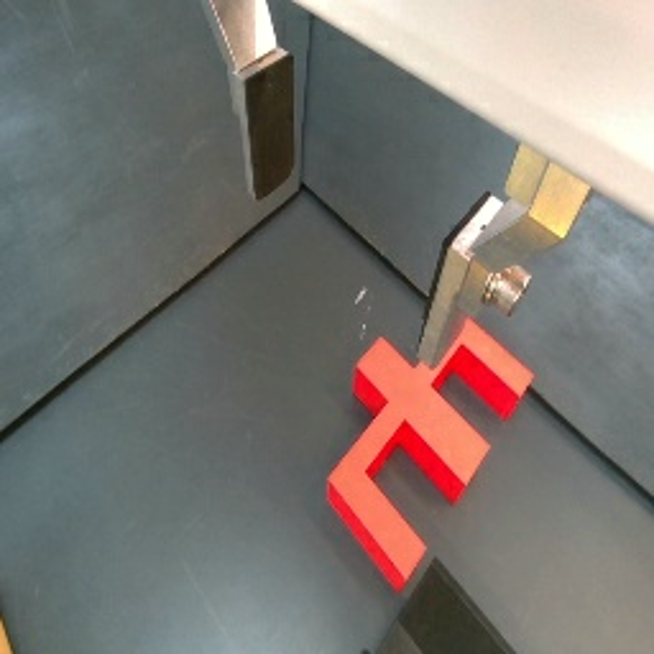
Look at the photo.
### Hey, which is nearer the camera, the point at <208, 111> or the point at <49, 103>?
The point at <49, 103>

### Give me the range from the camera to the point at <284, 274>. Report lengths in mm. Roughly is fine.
388 mm

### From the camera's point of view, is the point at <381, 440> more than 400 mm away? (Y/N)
N

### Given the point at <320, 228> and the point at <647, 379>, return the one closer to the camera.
The point at <647, 379>

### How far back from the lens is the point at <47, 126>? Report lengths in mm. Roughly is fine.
308 mm

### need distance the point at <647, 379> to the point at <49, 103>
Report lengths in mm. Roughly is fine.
473 mm

